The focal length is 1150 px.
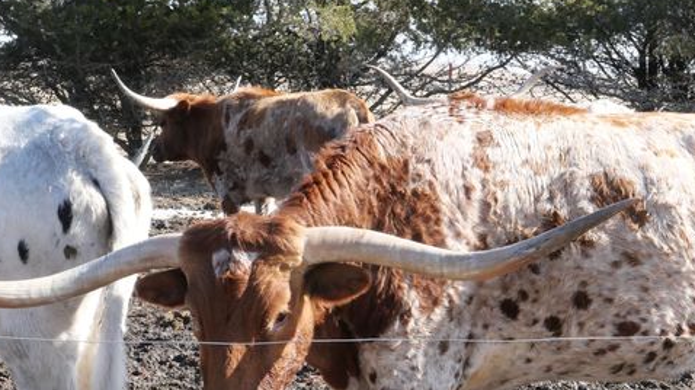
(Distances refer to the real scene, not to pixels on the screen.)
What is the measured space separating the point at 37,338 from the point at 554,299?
1.89 m

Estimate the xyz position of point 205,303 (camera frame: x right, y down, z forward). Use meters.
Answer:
(-0.42, 0.32, 3.40)

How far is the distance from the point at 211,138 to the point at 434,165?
24.6ft

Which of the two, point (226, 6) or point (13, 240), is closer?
point (13, 240)

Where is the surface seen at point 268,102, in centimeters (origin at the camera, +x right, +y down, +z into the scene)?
(-74, -86, 1080)

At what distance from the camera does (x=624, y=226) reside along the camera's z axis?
4.17 metres

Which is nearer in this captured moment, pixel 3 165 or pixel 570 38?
pixel 3 165

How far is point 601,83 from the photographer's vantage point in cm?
1978

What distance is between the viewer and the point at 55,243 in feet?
14.2

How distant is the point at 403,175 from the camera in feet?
13.2

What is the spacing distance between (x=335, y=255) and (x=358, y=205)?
47cm

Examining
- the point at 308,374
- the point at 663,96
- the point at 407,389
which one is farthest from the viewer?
the point at 663,96

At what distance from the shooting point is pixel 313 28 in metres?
20.0

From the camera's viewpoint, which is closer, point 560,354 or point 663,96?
point 560,354

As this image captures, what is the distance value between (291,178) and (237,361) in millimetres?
7292

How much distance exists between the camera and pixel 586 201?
4159 millimetres

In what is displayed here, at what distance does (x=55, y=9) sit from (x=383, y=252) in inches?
682

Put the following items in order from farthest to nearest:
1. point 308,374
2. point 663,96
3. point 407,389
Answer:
point 663,96, point 308,374, point 407,389

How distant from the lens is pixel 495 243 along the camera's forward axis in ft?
13.2

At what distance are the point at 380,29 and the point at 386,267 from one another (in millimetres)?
17031

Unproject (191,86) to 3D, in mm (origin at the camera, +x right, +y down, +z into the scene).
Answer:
(-2738, -1901, 20413)

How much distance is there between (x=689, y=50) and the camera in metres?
19.0

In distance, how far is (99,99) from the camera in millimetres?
20274
